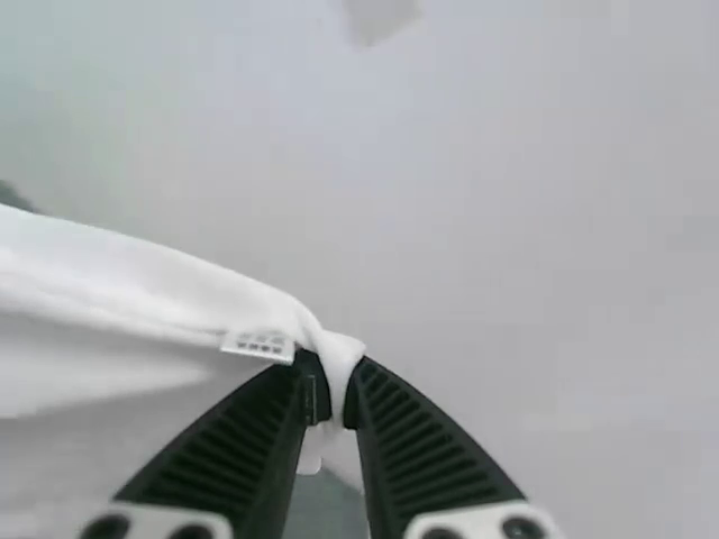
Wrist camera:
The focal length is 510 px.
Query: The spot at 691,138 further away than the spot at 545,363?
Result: no
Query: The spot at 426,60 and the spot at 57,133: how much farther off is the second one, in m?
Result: about 0.075 m
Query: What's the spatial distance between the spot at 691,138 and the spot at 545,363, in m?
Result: about 0.195 m
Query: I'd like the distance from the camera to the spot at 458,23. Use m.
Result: about 0.358 m
